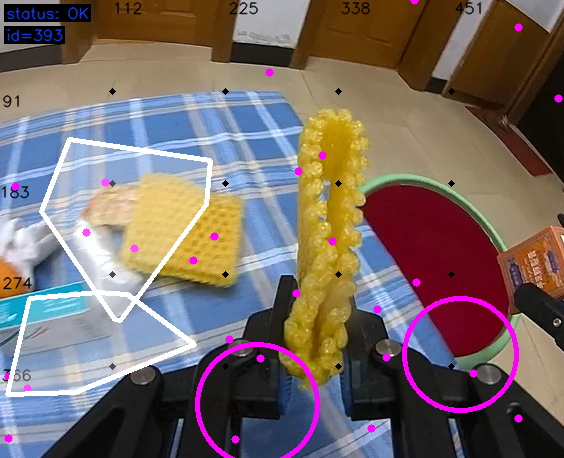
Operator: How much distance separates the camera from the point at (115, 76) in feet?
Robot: Roughly 4.4 feet.
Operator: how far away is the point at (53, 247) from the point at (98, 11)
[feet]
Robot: Roughly 6.6 feet.
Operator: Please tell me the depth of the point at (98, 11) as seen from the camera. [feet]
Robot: Roughly 4.6 feet.
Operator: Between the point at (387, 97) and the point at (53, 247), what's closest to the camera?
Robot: The point at (53, 247).
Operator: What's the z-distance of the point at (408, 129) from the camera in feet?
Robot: Roughly 5.1 feet.
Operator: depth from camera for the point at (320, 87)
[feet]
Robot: Roughly 5.4 feet.
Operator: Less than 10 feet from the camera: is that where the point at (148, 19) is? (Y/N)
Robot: Y.
